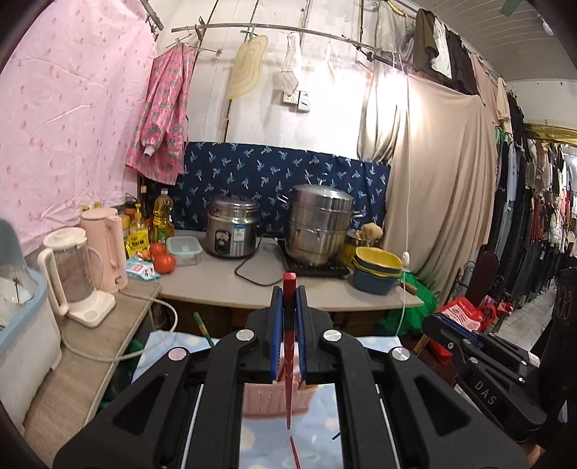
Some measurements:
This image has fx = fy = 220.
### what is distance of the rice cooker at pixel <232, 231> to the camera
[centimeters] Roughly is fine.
Roughly 91 centimeters.

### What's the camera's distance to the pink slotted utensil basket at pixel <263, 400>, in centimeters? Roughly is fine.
I'd estimate 32 centimeters.

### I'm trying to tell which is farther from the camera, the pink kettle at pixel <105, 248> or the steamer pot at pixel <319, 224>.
The steamer pot is the more distant one.

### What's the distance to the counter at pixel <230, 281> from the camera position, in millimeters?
It's roughly 795 millimeters from the lens.

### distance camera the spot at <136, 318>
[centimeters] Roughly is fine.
Somewhere near 46 centimeters.

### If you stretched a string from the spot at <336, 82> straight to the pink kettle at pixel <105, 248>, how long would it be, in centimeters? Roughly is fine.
They're about 144 centimeters apart.

